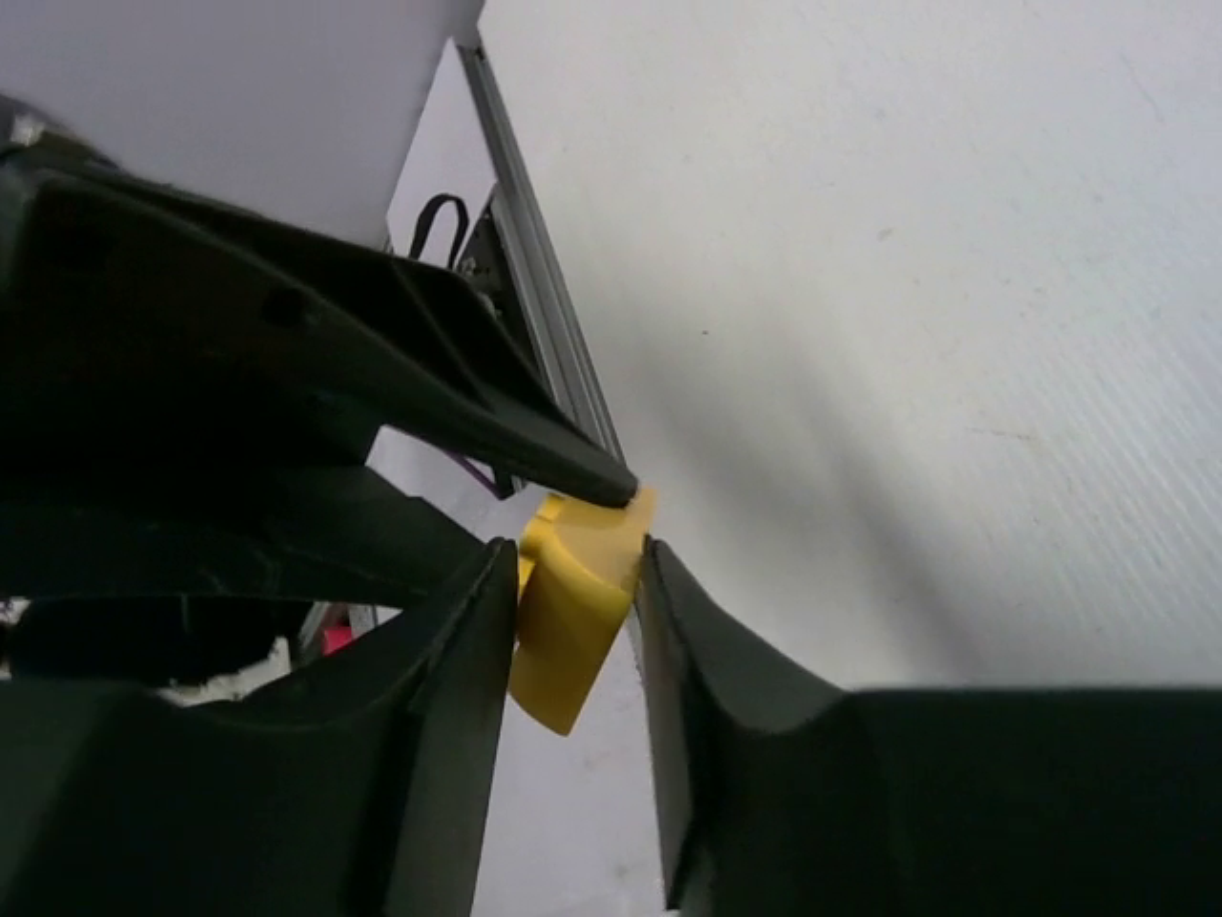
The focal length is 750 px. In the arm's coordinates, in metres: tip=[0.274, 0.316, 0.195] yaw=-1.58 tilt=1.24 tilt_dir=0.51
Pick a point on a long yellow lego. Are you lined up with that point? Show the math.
Long yellow lego: at (579, 553)
Going straight down, the gripper lands at: (579, 552)
Offset right in the image ~ 0.010 m
Offset up in the image ~ 0.001 m
Image right, in the arm's axes = (cos(yaw), sin(yaw)) = (cos(-1.58), sin(-1.58)) = (-0.009, -1.000)
Image up, in the arm's axes = (-sin(yaw), cos(yaw)) = (1.000, -0.009)
Move = offset right * image right + offset up * image up = 0.010 * (-0.009, -1.000) + 0.001 * (1.000, -0.009) = (0.001, -0.010) m
Target = tip + move = (0.274, 0.316) + (0.001, -0.010) = (0.275, 0.306) m
Distance to move = sqrt(0.001**2 + (-0.010)**2) = 0.010 m
Lined up (within 0.02 m)? 0.010 < 0.02, so yes
